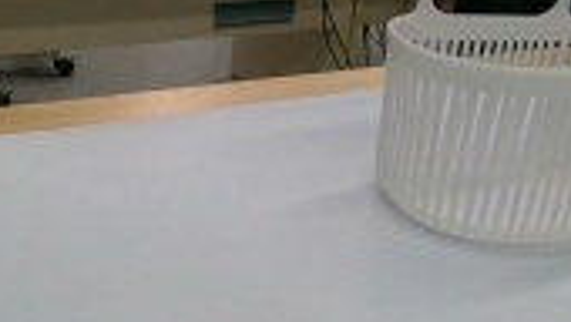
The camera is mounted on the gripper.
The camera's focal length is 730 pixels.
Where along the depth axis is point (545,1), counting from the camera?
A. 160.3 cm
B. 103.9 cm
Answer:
A
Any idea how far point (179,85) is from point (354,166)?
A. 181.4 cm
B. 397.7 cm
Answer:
A
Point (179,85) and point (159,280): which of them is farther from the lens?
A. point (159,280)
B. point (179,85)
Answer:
B
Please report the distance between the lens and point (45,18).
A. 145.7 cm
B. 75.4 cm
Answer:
A
